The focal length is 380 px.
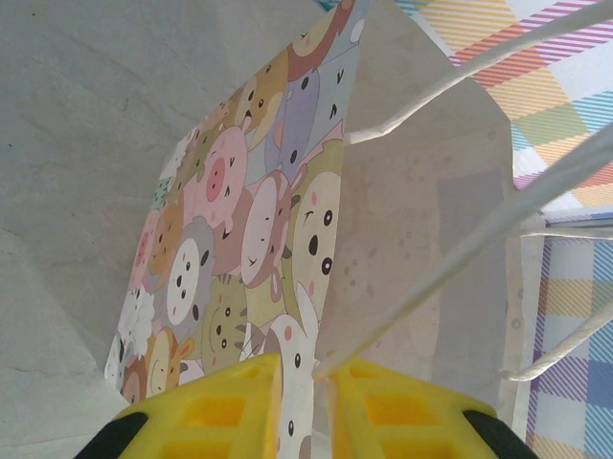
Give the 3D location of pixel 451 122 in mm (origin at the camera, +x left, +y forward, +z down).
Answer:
(-88, 218, -63)

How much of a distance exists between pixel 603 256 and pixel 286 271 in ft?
3.189

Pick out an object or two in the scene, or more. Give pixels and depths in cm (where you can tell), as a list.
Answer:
- animal-print wall (239,239): 18.6 cm
- cord handle (460,249)

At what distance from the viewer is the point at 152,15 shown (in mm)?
358

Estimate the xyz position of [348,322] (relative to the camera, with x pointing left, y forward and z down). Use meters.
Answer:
(-0.037, 0.297, 0.073)

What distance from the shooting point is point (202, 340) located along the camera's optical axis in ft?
0.622

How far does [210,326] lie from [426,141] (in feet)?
0.567

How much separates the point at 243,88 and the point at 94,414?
0.935 feet

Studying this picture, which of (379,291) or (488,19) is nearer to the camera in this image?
(379,291)

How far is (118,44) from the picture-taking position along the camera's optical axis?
1.108 feet

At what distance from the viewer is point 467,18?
1.577 ft

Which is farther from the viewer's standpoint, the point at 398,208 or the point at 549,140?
the point at 549,140

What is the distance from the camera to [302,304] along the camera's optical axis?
132 mm

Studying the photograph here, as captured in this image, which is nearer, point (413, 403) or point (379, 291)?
point (413, 403)

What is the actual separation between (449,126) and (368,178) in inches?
3.23

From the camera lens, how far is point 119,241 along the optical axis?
0.328 m

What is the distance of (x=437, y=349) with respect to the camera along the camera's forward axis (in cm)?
23.3

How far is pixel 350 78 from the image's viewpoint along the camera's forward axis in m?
0.143
